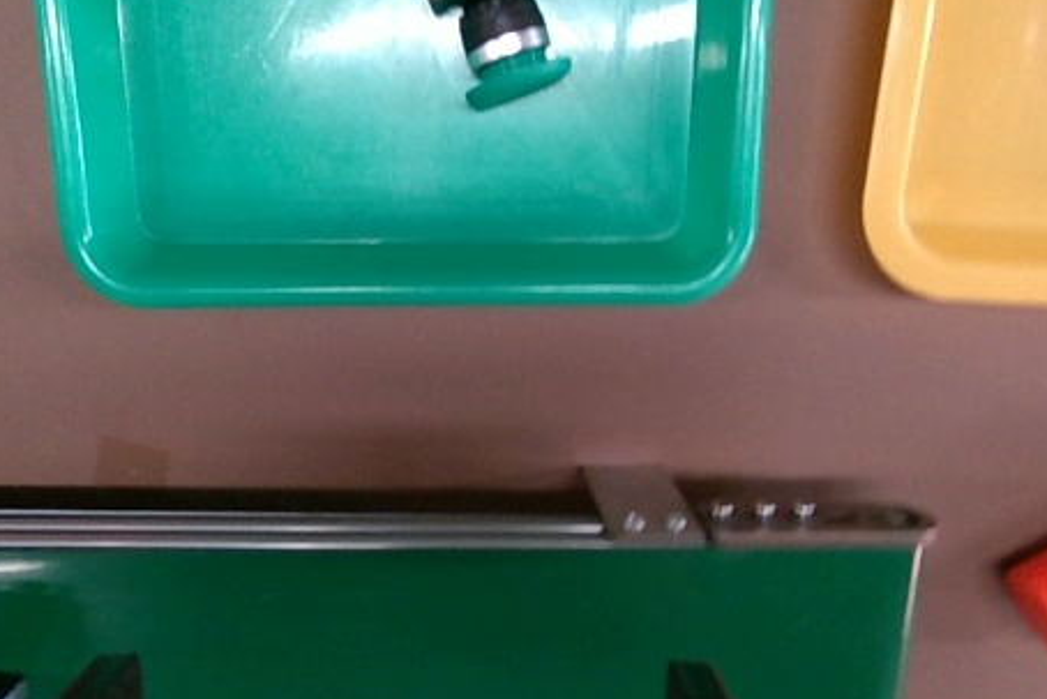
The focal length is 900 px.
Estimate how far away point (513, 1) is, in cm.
30.1
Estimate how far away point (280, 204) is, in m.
0.341
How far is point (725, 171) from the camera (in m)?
0.323
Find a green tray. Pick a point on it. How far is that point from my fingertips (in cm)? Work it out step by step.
Where the fingertips would meet: at (413, 684), depth: about 16.4 cm
Green tray: at (268, 137), depth: about 33.5 cm
Ahead = object depth - fingertip depth = 33.5 - 16.4 = 17.1 cm
Right of the fingertips: about -6.6 cm
Down from the fingertips: about -14.3 cm
Total distance = sqrt(ahead^2 + right^2 + down^2) = sqrt(17.1^2 + (-6.6)^2 + (-14.3)^2) = 23.2 cm
